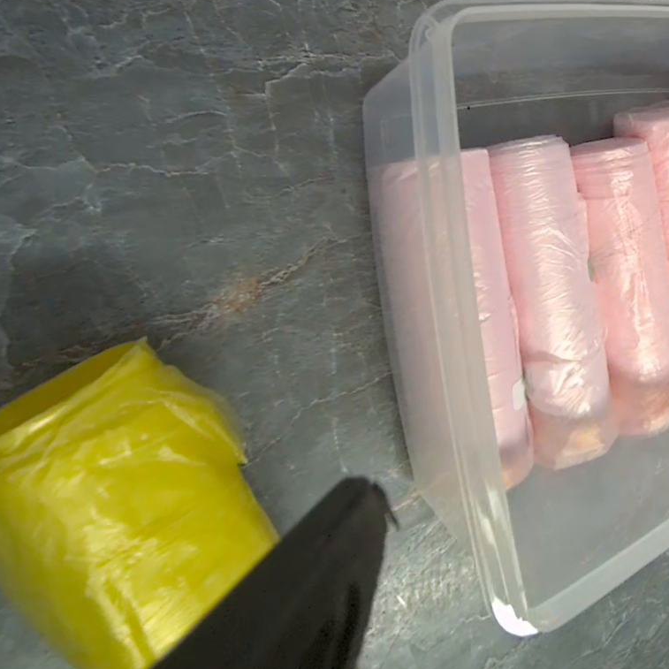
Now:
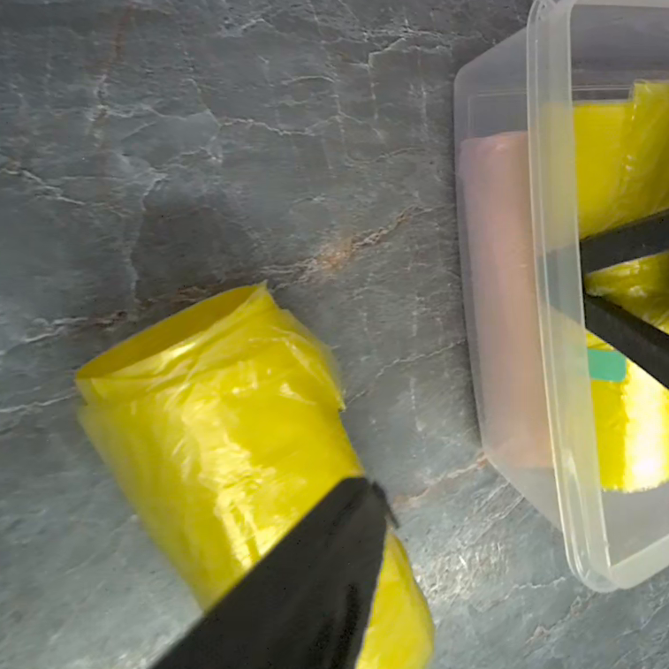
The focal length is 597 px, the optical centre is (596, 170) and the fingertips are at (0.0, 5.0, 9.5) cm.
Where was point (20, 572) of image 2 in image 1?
out of view
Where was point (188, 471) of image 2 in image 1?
[52, 554]
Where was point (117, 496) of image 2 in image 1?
out of view
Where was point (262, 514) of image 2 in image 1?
[143, 590]
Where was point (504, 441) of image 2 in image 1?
[430, 478]
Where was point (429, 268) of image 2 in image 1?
[347, 301]
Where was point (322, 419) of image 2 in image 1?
[215, 478]
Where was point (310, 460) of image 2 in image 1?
[201, 524]
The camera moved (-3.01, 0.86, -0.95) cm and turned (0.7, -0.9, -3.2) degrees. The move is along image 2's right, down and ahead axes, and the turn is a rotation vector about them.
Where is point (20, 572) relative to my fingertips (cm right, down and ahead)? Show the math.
Same point in image 1: out of view, so can't triangulate
Depth by eye ≈ 17.3 cm
Right of the camera ≈ -16.8 cm
Down from the camera ≈ 11.0 cm
Offset = (right, down, depth) − fingertips = (-16.8, 11.0, 17.3) − (0.0, 5.0, 9.5) = (-16.8, 6.0, 7.8) cm
If I closed now, would that point be between the fingertips? no
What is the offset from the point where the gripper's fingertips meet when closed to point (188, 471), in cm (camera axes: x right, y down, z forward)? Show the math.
Same point in image 1: (52, 554)
Lens distortion: small
Corrected for the turn = (52, 554) rotated by (-0.7, 0.9, 3.2) degrees = (44, 528)
Parallax in x = 44 − 188 = -144 px
Pixels from centre = 44 − 596 = -552 px
Depth = (focal length × move right − pixels from centre × move ahead) / parallax = (597 × (-3.01) − (-552) × (-0.95)) / (-144) = (-1796.97 − 524.4) / (-144) = -2321.37 / (-144) = 16.1 cm
Right of the camera ≈ -11.1 cm
Down from the camera ≈ 7.6 cm
Offset = (right, down, depth) − fingertips = (-11.1, 7.6, 16.1) − (0.0, 5.0, 9.5) = (-11.1, 2.6, 6.6) cm
If I closed now, would that point be between the fingertips? no
